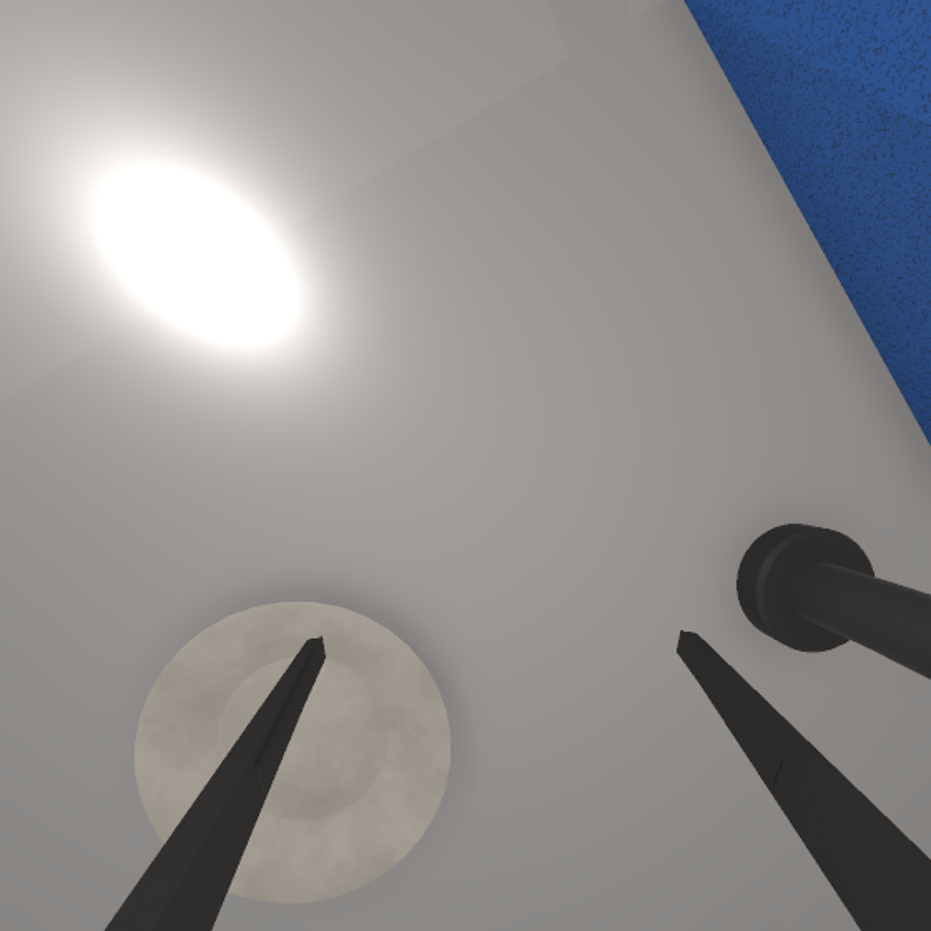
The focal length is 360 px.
forward TCP travel left to the plate at <333, 763> = 0.096 meters
fingertip-nearest of the spot at pixel <893, 127>, the spot at pixel <647, 266> = the spot at pixel <647, 266>
distance, fingertips to the spot at pixel <182, 627> = 0.262 meters
the plate at <333, 763> lateral side vs the fingertips = left
